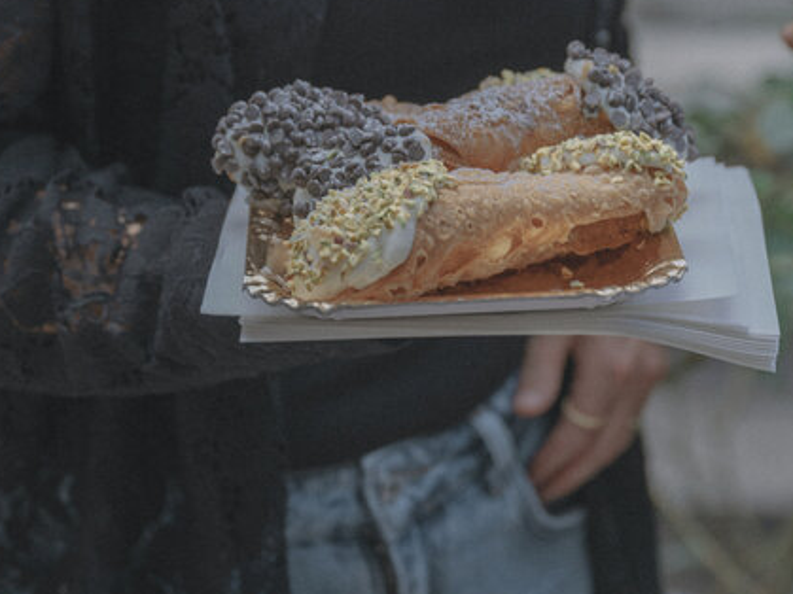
Compute the real length of the stack of napkins seen at (663, 316).
8.3 inches
Looking at the glazed pastry seen at (481, 218), how wide is it?
1.6 inches
the jean belt loop seen at (494, 445) how wide
0.6 inches
